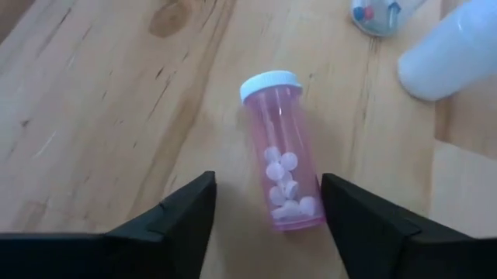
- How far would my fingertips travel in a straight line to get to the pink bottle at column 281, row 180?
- 0.8 centimeters
